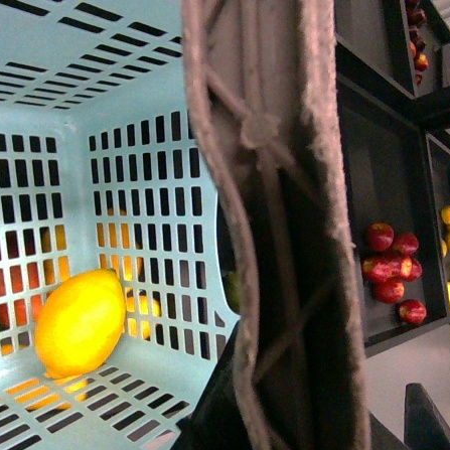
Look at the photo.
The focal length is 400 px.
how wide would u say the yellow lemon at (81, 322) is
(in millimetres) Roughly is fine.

Close to 73 millimeters.

